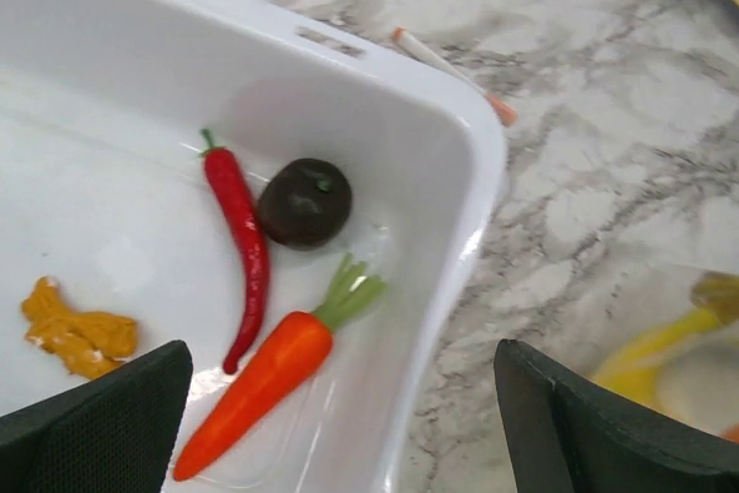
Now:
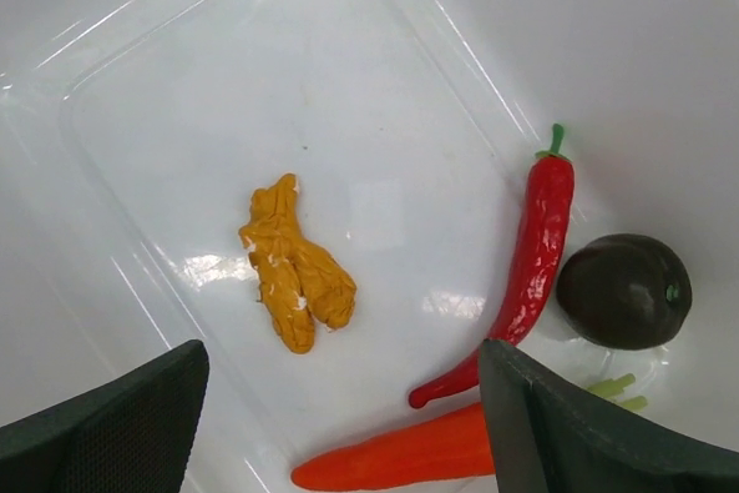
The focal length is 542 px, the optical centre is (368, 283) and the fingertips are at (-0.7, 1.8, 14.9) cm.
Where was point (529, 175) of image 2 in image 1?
[205, 173]
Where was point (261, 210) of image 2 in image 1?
[32, 313]
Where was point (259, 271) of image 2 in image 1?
[58, 354]
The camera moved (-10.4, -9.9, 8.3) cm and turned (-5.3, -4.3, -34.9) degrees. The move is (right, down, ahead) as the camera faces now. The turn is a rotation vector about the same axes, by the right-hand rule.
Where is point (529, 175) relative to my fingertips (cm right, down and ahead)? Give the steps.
Same point in image 1: (205, 173)
Lens distortion: small
With the camera's turn undone = (205, 173) rotated by (5.3, 4.3, 34.9) degrees = (350, 61)
Parallax in x = 350 − 529 = -179 px
Pixels from centre = 350 − 368 = -18 px
Depth = (focal length × move right − pixels from centre × move ahead) / parallax = (542 × (-10.4) − (-18) × 8.3) / (-179) = (-5636.8 − (-149.4)) / (-179) = -5487.4 / (-179) = 30.7 cm
Right of the camera = (x − centre x) × depth / focal length = (529 − 368) × 30.7 / 542 = 9.1 cm
Down from the camera = (y − centre y) × depth / focal length = (175 − 283) × 30.7 / 542 = -6.1 cm
From the fingertips = (right, down, depth) − fingertips = (9.1, -6.1, 30.7) − (-0.7, 1.8, 14.9) = (9.8, -7.9, 15.8) cm
If I closed now, would that point be between the fingertips? no
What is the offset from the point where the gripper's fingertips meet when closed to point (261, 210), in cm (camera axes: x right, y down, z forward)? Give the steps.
Same point in image 1: (32, 313)
Lens distortion: small
With the camera's turn undone = (32, 313) rotated by (5.3, 4.3, 34.9) degrees = (135, 85)
Parallax in x = 135 − 261 = -126 px
Pixels from centre = 135 − 368 = -233 px
Depth = (focal length × move right − pixels from centre × move ahead) / parallax = (542 × (-10.4) − (-233) × 8.3) / (-126) = (-5636.8 − (-1933.9)) / (-126) = -3702.9 / (-126) = 29.4 cm
Right of the camera = (x − centre x) × depth / focal length = (261 − 368) × 29.4 / 542 = -5.8 cm
Down from the camera = (y − centre y) × depth / focal length = (210 − 283) × 29.4 / 542 = -4.0 cm
From the fingertips = (right, down, depth) − fingertips = (-5.8, -4.0, 29.4) − (-0.7, 1.8, 14.9) = (-5.1, -5.8, 14.5) cm
If I closed now, would that point be between the fingertips? no
